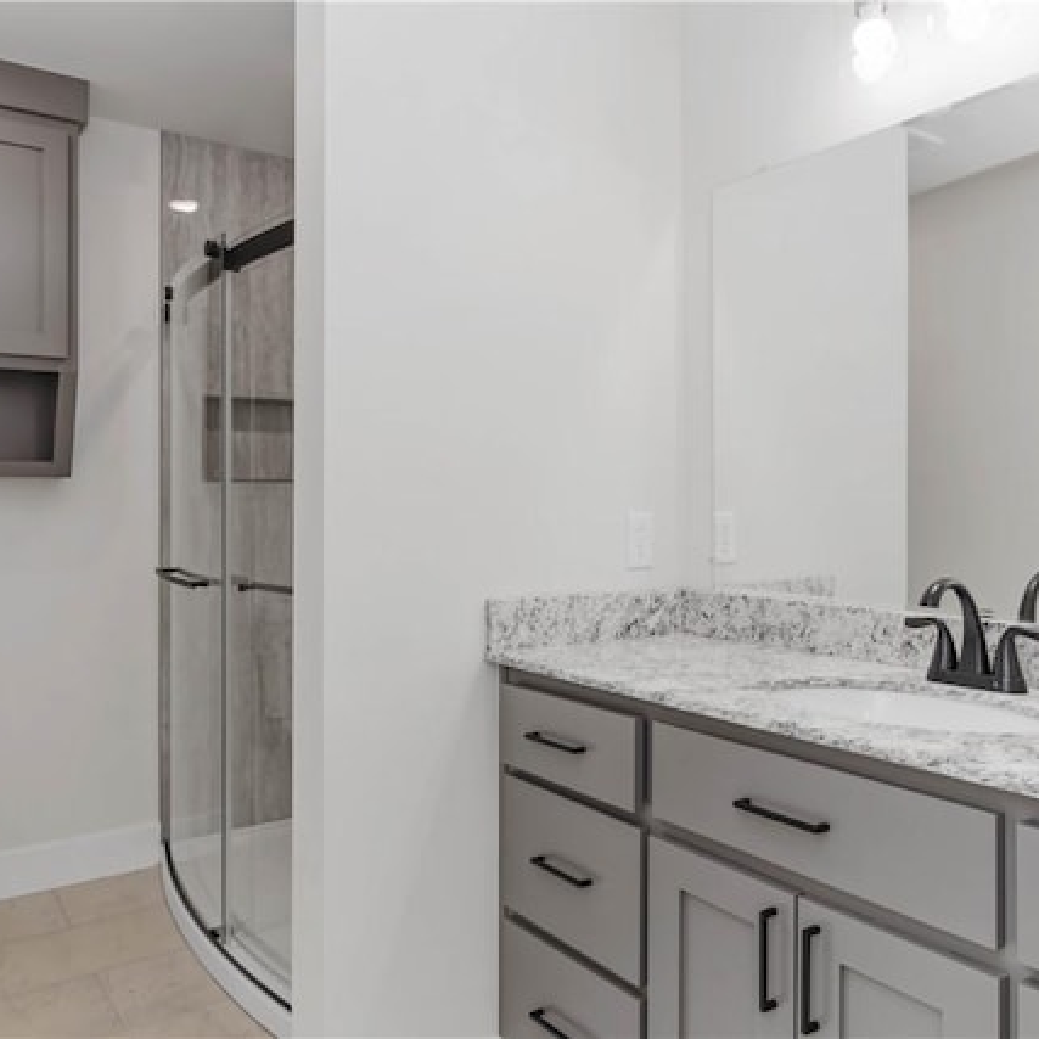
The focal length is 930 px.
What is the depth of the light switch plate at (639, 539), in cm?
205.1
